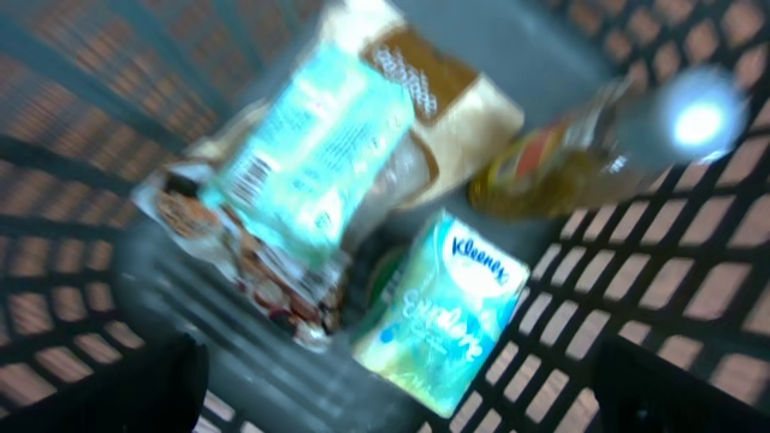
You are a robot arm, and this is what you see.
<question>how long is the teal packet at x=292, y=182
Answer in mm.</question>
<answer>124 mm.</answer>
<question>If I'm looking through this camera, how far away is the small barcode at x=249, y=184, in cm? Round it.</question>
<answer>21 cm.</answer>
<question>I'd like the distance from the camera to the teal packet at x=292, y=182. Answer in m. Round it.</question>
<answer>0.22 m.</answer>
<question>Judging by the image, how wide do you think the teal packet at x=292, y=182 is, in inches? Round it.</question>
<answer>3 in.</answer>
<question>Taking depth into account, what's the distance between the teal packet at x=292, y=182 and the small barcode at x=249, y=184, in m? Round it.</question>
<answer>0.02 m.</answer>
